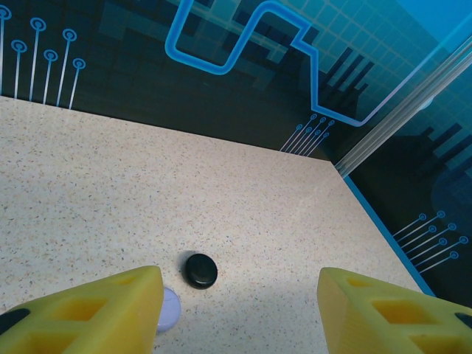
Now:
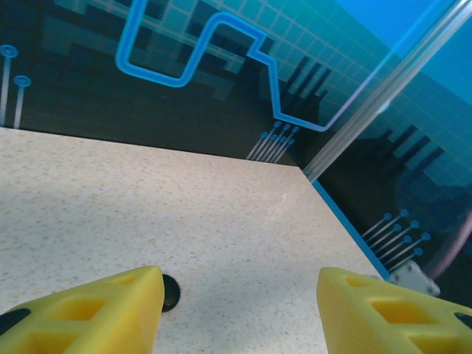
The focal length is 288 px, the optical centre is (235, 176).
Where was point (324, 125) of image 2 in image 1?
[361, 120]
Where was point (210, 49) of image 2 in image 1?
[255, 38]
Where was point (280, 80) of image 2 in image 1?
[320, 72]
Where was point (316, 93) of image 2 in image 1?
[356, 86]
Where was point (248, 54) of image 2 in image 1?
[291, 43]
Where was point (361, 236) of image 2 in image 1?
[393, 235]
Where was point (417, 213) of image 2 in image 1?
[456, 215]
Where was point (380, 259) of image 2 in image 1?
[411, 260]
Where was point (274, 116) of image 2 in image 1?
[311, 109]
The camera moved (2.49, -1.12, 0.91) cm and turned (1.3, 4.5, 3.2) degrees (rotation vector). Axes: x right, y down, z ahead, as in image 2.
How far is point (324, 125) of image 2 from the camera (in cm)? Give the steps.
In image 1: (361, 120)
Lens distortion: small
With the camera's turn undone = (361, 120) rotated by (-1.3, -4.5, -3.2) degrees = (331, 122)
Shift in x = 331 − 324 = 7 px, too small to triangulate
Depth by eye ≈ 81.8 cm
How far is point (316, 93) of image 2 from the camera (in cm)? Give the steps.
In image 1: (356, 86)
Lens distortion: small
With the camera's turn undone = (356, 86) rotated by (-1.3, -4.5, -3.2) degrees = (325, 90)
Shift in x = 325 − 316 = 9 px, too small to triangulate
Depth by eye ≈ 70.3 cm
